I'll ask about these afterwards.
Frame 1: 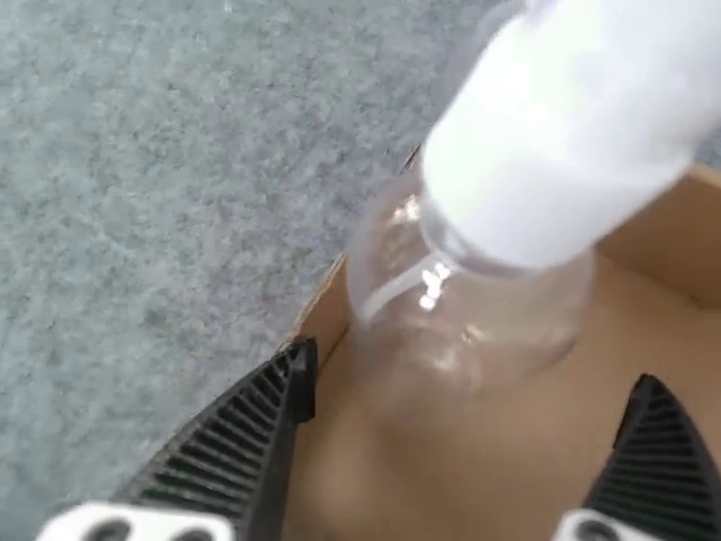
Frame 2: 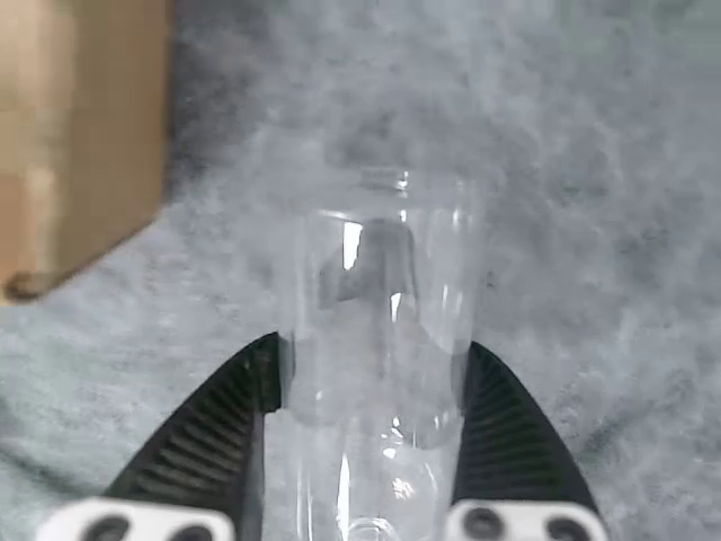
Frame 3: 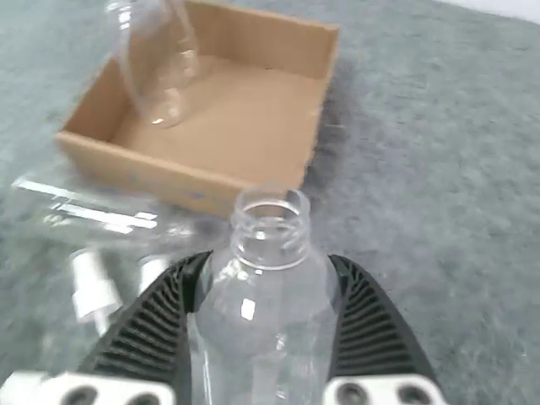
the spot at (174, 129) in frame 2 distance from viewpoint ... 12.1 centimetres.
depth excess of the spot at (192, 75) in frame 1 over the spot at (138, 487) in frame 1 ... 17.8 centimetres.
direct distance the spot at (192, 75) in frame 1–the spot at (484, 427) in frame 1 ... 21.7 centimetres.
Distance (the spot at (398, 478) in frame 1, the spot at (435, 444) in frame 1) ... 1.6 centimetres.
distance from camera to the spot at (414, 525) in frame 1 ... 15.7 centimetres.
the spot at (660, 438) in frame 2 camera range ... 14.4 centimetres.
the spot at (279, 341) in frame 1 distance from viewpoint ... 19.4 centimetres.
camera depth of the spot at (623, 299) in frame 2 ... 13.2 centimetres.
